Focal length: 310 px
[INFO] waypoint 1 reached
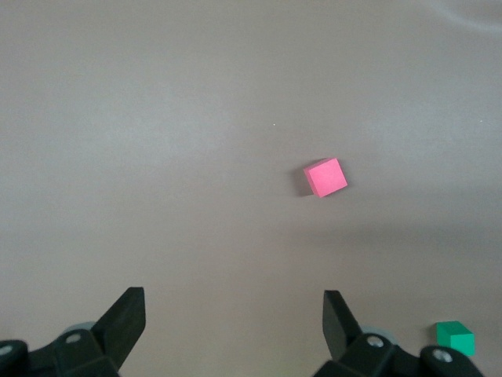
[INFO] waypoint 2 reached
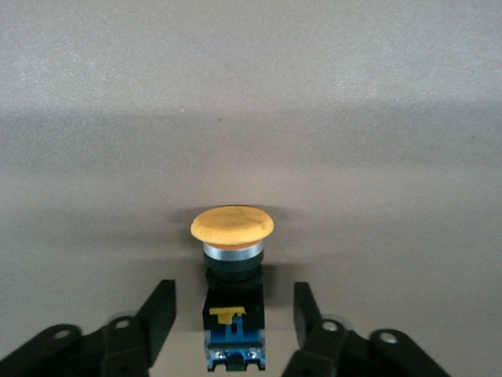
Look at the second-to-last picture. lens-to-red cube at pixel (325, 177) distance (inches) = 23
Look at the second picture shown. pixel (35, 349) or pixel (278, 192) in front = pixel (35, 349)
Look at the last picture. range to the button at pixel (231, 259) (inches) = 5
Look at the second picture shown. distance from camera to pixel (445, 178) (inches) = 6
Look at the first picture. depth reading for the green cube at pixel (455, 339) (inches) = 25
